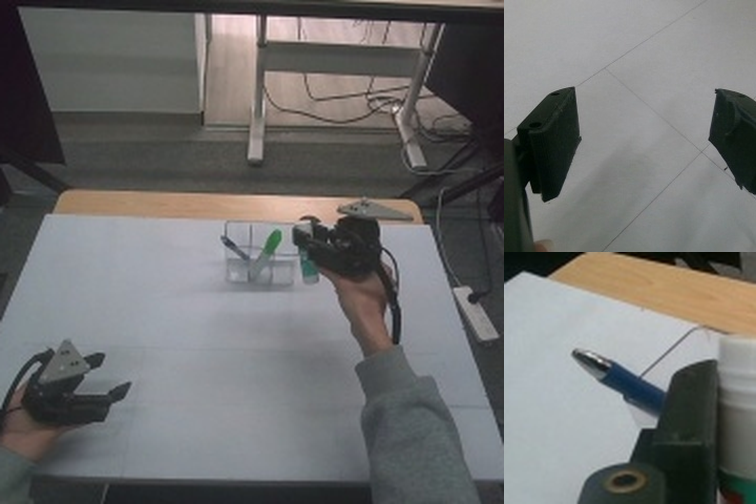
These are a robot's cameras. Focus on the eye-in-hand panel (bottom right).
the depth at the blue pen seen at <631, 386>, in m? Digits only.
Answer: 0.230
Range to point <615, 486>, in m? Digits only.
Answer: 0.073
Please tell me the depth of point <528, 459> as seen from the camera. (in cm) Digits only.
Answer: 37.9
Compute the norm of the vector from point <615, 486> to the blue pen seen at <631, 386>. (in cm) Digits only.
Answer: 15.8
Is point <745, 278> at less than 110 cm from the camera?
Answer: no
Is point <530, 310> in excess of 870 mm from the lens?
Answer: no
